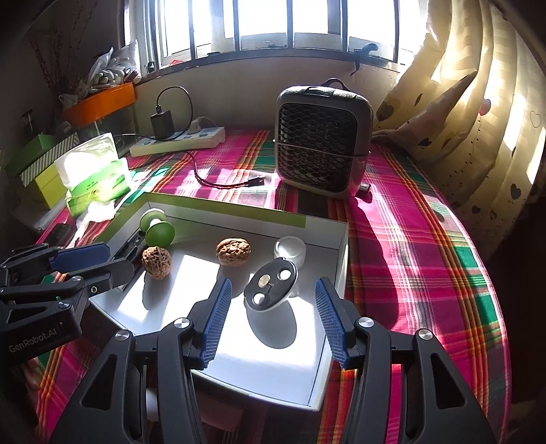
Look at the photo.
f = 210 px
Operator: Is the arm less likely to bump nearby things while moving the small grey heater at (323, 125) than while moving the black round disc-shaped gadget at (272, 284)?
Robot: no
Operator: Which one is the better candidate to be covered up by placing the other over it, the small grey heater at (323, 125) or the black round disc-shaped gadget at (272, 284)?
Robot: the black round disc-shaped gadget
